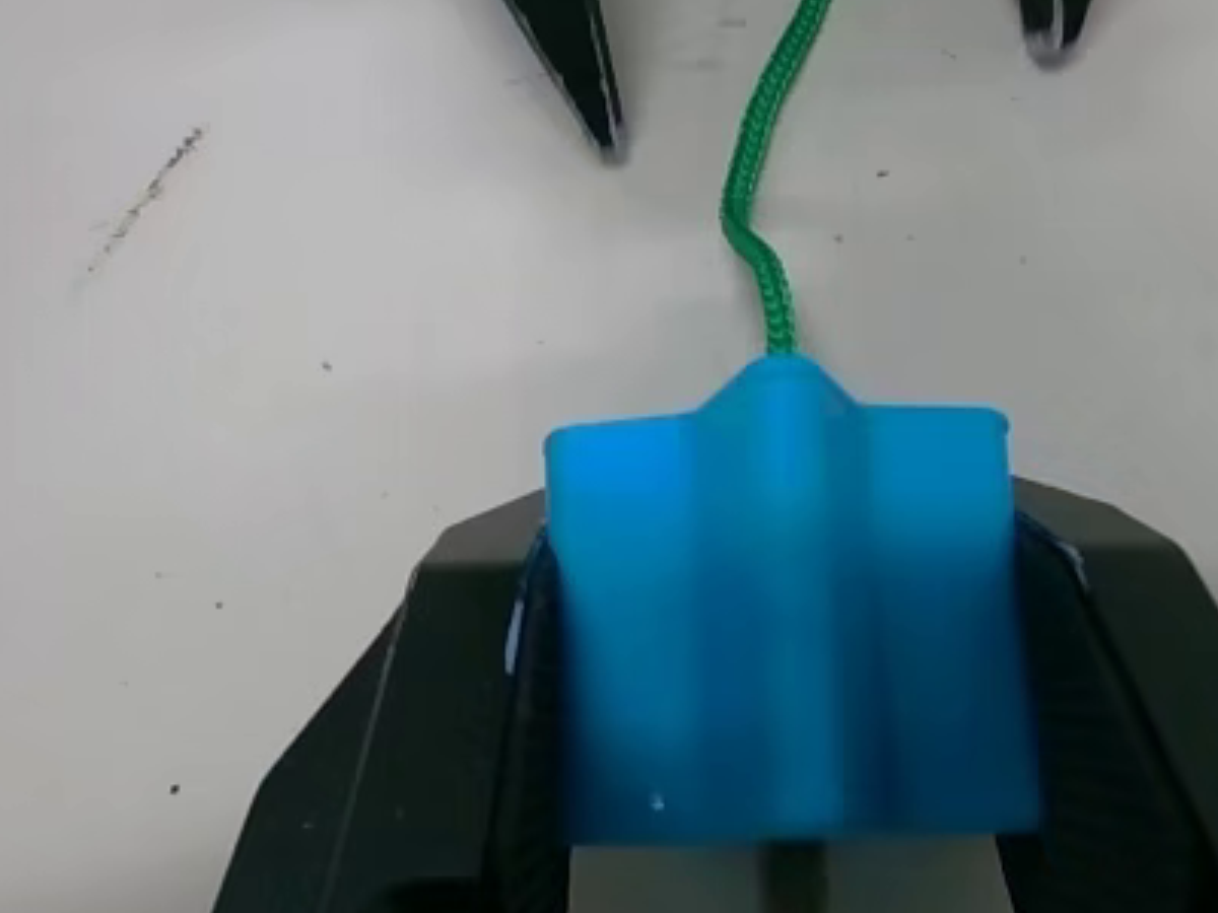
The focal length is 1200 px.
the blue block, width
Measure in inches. Roughly 1.2 in.
